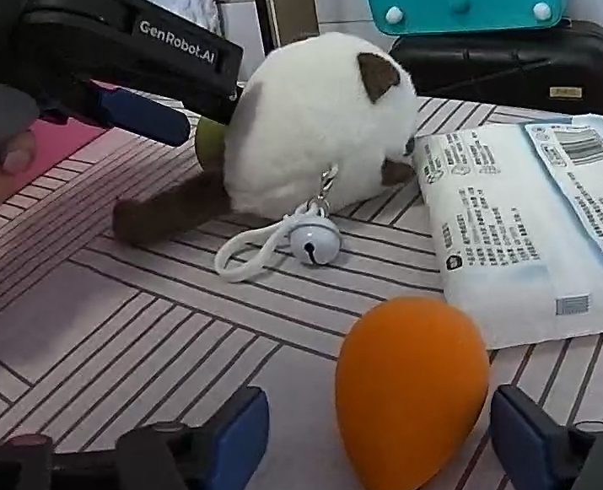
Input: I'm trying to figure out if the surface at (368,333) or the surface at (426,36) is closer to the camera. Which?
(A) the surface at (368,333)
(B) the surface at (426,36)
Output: A
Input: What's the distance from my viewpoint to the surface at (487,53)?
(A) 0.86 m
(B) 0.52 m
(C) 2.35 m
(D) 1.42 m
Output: A
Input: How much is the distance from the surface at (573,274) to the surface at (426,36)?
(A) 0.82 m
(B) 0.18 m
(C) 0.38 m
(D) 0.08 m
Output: A
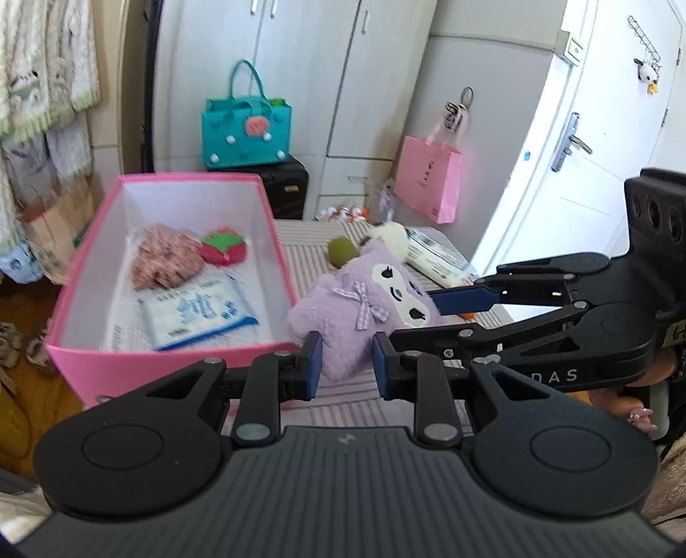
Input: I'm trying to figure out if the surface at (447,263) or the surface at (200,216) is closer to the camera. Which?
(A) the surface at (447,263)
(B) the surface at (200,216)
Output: B
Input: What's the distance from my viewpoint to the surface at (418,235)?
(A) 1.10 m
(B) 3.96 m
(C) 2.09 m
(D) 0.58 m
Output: D
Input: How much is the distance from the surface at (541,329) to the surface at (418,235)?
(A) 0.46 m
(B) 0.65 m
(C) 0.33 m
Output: A
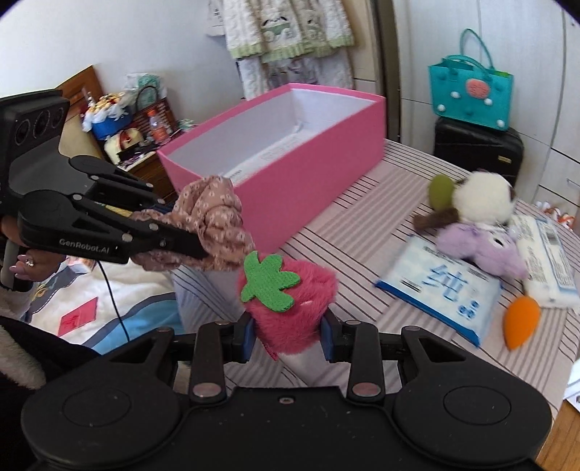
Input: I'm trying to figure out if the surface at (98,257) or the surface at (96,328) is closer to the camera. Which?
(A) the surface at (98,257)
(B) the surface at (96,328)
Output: A
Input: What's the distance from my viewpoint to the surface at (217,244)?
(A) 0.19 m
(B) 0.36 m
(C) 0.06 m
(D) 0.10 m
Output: A
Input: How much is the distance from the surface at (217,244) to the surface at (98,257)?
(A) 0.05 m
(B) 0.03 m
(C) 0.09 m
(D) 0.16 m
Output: C
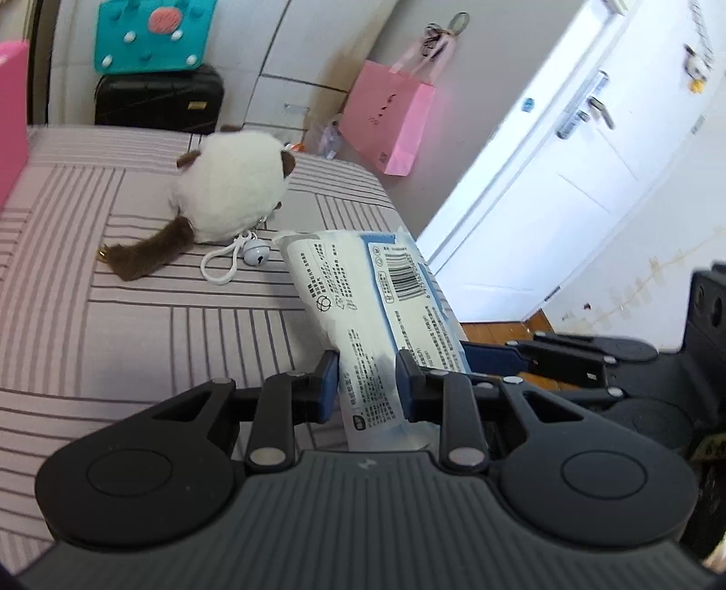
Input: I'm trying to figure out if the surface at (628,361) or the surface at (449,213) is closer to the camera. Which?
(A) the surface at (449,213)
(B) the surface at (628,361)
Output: B
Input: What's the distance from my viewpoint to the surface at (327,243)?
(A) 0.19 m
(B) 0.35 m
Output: A
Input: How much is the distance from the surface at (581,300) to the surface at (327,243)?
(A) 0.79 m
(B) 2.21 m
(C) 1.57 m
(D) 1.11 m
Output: C
